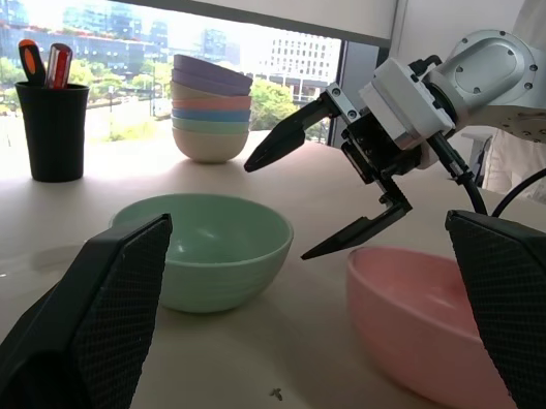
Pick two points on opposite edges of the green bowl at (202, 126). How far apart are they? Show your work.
Real size ≈ 12.2 cm
Endpoints: (172, 124), (248, 129)
Apparent size = √((248 − 172)² + (129 − 124)²) = 76 px
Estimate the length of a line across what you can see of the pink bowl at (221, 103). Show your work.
Real size ≈ 12.4 cm
Endpoints: (173, 103), (250, 103)
Apparent size = 250 − 173 = 77 px
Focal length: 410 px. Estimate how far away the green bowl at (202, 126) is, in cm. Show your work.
Depth = focal length × real size / apparent size = 410 × 12.2 / 76 = 65.8 cm
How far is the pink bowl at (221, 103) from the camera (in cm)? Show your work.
Depth = focal length × real size / apparent size = 410 × 12.4 / 77 = 66.0 cm
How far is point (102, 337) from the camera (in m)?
0.07
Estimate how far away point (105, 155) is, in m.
0.66
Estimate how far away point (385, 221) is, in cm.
30.1
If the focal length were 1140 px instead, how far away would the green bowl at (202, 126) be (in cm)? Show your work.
Depth = focal length × real size / apparent size = 1140 × 12.2 / 76 = 183.0 cm
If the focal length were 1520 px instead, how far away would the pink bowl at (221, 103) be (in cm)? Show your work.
Depth = focal length × real size / apparent size = 1520 × 12.4 / 77 = 244.8 cm
